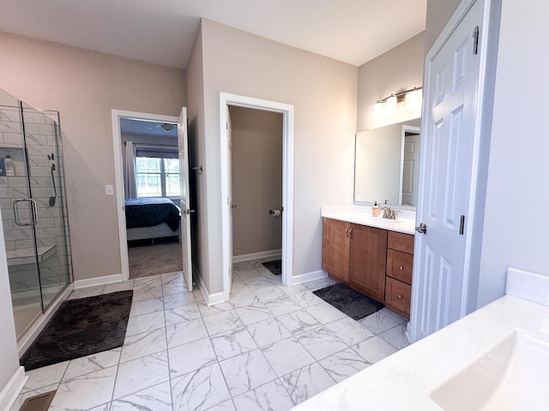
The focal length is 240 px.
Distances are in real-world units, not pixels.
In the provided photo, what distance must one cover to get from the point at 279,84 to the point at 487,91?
1.96 metres

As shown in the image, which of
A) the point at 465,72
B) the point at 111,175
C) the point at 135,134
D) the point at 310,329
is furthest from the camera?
the point at 135,134

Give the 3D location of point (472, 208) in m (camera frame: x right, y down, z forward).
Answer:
(0.82, 0.01, 0.99)

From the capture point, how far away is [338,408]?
41cm

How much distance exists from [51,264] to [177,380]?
2.01 m

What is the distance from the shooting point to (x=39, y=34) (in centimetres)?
236

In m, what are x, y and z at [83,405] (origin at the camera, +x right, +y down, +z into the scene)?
(-1.06, 1.11, 1.33)

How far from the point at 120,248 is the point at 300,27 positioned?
10.3ft

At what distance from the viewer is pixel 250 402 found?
1344mm

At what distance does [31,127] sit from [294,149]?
2598 millimetres

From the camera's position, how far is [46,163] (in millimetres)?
2480

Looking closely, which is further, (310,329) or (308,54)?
(308,54)

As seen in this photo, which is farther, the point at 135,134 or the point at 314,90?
the point at 135,134

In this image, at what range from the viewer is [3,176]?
2.01 metres

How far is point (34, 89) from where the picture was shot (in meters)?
2.48

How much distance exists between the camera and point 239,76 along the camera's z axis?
2.31m

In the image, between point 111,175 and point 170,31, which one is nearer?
point 170,31

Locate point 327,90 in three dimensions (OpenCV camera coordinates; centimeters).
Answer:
(62, -136, 283)

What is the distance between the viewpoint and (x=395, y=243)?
2.09 metres

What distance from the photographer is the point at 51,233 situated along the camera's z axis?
250 centimetres

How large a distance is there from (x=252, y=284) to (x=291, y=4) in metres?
2.77

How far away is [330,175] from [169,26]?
2.25 meters

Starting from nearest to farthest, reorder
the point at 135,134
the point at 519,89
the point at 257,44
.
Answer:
the point at 519,89 < the point at 257,44 < the point at 135,134
